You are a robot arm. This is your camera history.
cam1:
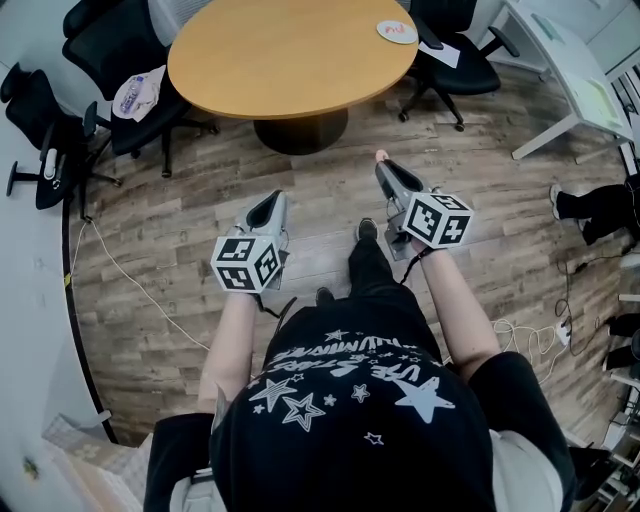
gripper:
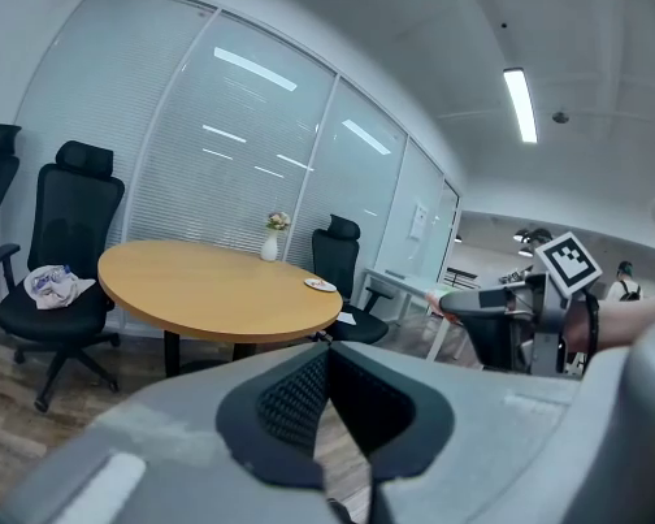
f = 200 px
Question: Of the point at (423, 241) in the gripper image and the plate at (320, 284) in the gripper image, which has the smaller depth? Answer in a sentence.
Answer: The nearer to the camera, of the point at (423, 241) in the gripper image and the plate at (320, 284) in the gripper image, is the plate at (320, 284) in the gripper image.

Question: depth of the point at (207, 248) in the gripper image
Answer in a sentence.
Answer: The photo places the point at (207, 248) in the gripper image at a depth of 99.1 centimetres.

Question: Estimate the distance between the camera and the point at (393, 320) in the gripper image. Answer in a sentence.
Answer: Measured from the camera, the point at (393, 320) in the gripper image is 267.5 centimetres away.

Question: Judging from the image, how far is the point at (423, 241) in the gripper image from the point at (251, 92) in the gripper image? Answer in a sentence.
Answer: The 3D distance between the point at (423, 241) in the gripper image and the point at (251, 92) in the gripper image comes to 260.5 centimetres.

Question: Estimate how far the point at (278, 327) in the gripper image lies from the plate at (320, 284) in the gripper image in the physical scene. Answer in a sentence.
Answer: The distance from the plate at (320, 284) in the gripper image to the point at (278, 327) in the gripper image is 47.9 centimetres.

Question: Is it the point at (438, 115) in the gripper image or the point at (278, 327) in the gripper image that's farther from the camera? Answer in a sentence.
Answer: Between the point at (438, 115) in the gripper image and the point at (278, 327) in the gripper image, the object deeper in the scene is the point at (438, 115) in the gripper image.

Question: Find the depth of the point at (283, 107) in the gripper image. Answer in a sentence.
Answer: The point at (283, 107) in the gripper image appears at a camera distance of 112.8 centimetres.

